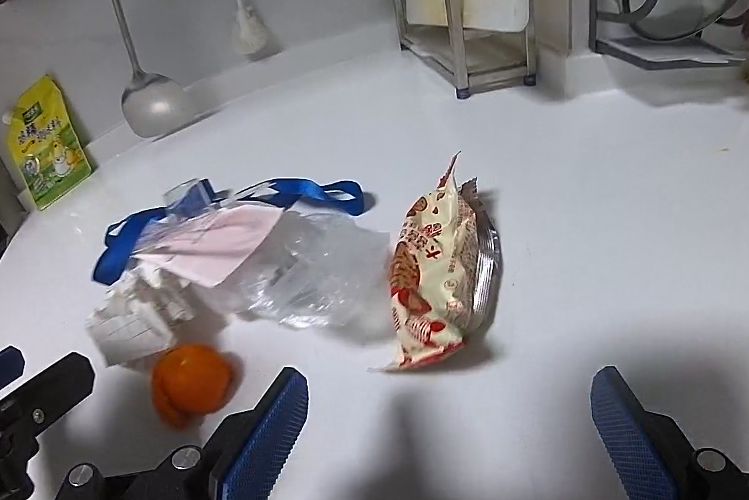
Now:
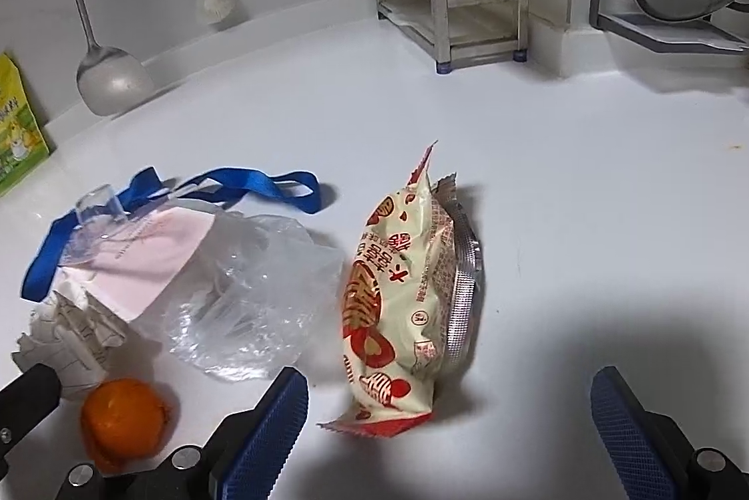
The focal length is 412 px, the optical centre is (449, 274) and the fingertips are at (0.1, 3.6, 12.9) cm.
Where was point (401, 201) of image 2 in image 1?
[433, 199]
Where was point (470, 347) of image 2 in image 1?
[491, 312]
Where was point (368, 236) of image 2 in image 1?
[408, 224]
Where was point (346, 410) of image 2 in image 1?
[393, 358]
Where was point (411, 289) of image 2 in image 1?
[443, 263]
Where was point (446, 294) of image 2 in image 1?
[471, 270]
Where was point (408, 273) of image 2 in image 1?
[441, 252]
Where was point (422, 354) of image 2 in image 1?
[453, 310]
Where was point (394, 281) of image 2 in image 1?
[429, 257]
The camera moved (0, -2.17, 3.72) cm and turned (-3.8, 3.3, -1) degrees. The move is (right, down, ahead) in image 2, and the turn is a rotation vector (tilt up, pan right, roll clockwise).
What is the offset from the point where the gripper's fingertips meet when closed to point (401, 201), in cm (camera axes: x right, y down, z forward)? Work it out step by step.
Same point in image 1: (433, 199)
Lens distortion: small
Without the rotation = (433, 199) rotated by (3.8, -3.3, 1) degrees = (410, 170)
Shift in y = 170 − 201 = -31 px
Pixels from centre = 170 − 274 = -104 px
Depth = (focal length × move down − pixels from centre × move ahead) ÷ shift = (412 × (-2.17) − (-104) × 3.72) ÷ (-31) = (-894.04 − (-386.88)) ÷ (-31) = -507.16 ÷ (-31) = 16.4 cm
Right of the camera = (x − centre x) × depth ÷ focal length = (401 − 449) × 16.4 ÷ 412 = -1.9 cm
Down from the camera = (y − centre y) × depth ÷ focal length = (201 − 274) × 16.4 ÷ 412 = -2.9 cm
Offset = (right, down, depth) − fingertips = (-1.9, -2.9, 16.4) − (0.1, 3.6, 12.9) = (-2.0, -6.5, 3.5) cm
If I closed now, would that point be between the fingertips? no
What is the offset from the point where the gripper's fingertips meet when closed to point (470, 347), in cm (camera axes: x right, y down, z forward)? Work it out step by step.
Same point in image 1: (491, 312)
Lens distortion: small
Without the rotation = (491, 312) rotated by (3.8, -3.3, 1) degrees = (467, 285)
Shift in y = 285 − 347 = -62 px
Pixels from centre = 285 − 274 = 11 px
Depth = (focal length × move down − pixels from centre × move ahead) ÷ shift = (412 × (-2.17) − 11 × 3.72) ÷ (-62) = (-894.04 − 40.92) ÷ (-62) = -934.96 ÷ (-62) = 15.1 cm
Right of the camera = (x − centre x) × depth ÷ focal length = (470 − 449) × 15.1 ÷ 412 = 0.8 cm
Down from the camera = (y − centre y) × depth ÷ focal length = (347 − 274) × 15.1 ÷ 412 = 2.7 cm
Offset = (right, down, depth) − fingertips = (0.8, 2.7, 15.1) − (0.1, 3.6, 12.9) = (0.7, -0.9, 2.2) cm
If I closed now, would that point be between the fingertips? no
